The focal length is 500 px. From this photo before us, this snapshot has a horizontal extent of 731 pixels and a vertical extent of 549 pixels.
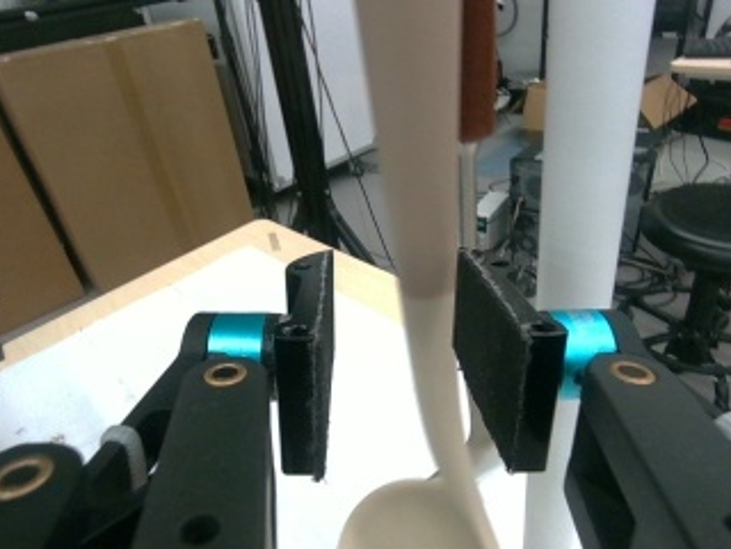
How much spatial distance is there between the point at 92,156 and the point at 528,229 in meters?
1.574

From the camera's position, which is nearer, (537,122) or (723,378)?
(723,378)

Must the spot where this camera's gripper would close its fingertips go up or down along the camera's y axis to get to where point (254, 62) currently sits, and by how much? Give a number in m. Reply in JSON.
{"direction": "up", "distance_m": 0.635}

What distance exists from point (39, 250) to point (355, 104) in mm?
1582

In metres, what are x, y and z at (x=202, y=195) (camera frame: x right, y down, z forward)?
(-0.699, -0.337, 2.093)

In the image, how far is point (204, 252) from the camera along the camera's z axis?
0.793 metres

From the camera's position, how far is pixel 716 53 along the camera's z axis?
1.301 metres

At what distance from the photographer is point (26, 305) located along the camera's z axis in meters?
1.822

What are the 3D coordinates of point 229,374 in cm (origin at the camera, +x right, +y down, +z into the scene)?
(-1.9, 1.4, 6.9)

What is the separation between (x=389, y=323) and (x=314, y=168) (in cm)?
108.9

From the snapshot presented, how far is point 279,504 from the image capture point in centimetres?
38.9

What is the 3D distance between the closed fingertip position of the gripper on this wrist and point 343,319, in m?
0.468

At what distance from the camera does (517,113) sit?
3155mm

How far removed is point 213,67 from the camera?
6.450 ft

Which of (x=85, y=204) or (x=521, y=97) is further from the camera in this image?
(x=521, y=97)

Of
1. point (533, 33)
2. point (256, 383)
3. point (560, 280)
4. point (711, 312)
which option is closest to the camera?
point (256, 383)

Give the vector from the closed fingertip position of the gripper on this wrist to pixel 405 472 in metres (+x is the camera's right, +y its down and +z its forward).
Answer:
(0.027, 0.152, 0.287)

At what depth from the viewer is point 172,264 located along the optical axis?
0.776 metres

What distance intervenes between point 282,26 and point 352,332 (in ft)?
3.531

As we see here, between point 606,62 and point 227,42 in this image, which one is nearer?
point 606,62

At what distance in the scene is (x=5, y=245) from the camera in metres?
1.717

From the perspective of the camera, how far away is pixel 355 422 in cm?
44.9

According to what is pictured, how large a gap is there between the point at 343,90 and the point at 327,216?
109.7 centimetres

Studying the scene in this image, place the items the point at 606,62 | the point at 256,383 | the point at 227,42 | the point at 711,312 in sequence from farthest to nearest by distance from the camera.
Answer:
the point at 227,42, the point at 711,312, the point at 606,62, the point at 256,383

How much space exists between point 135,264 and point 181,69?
0.784m

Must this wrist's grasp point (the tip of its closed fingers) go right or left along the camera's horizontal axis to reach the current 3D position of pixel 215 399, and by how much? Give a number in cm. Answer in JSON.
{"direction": "left", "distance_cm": 2.3}

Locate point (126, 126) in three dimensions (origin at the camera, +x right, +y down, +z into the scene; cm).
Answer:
(-88.3, -54.5, 179.3)
